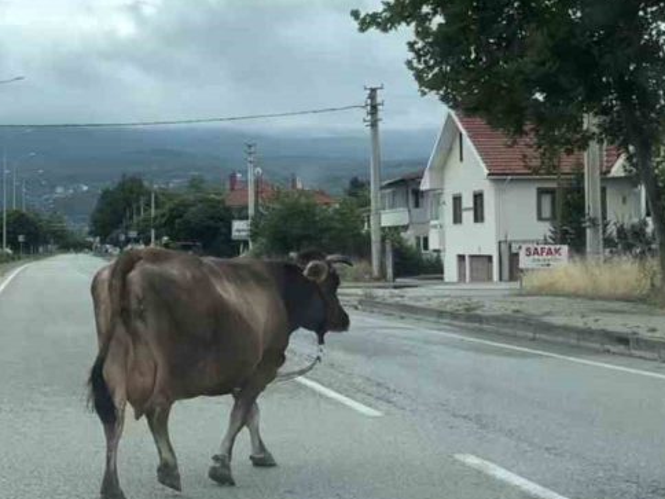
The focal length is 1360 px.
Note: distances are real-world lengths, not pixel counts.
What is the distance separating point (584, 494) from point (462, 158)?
174ft

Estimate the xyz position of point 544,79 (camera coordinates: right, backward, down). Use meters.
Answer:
(3.90, -25.18, -3.14)

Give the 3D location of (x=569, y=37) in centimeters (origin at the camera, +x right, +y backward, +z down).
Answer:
(430, -2491, -386)

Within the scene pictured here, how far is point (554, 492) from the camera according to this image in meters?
8.26

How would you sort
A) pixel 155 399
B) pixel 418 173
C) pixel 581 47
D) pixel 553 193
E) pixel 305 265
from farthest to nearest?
pixel 418 173 > pixel 553 193 > pixel 581 47 > pixel 305 265 > pixel 155 399

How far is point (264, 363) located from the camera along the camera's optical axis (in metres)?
8.66

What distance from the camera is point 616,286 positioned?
3092cm

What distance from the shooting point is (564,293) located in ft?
108

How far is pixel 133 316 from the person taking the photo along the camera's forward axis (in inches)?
307

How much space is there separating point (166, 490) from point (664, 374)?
9.07 m

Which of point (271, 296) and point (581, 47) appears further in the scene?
point (581, 47)

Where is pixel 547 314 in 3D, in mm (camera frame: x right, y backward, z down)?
(3946, -25383, 1180)

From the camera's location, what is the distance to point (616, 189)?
57.2 meters

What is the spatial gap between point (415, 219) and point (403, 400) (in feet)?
213

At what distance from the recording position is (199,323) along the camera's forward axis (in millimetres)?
8053

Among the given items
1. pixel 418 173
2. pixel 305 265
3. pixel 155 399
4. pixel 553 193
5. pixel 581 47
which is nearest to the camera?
pixel 155 399

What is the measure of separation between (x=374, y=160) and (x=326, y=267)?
39.9m

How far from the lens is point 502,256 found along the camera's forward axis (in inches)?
2211

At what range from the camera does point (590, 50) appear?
996 inches

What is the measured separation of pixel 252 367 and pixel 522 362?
9.65 m

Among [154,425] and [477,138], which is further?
[477,138]

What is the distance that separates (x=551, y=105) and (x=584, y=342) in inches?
252

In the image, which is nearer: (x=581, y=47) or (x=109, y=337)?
(x=109, y=337)
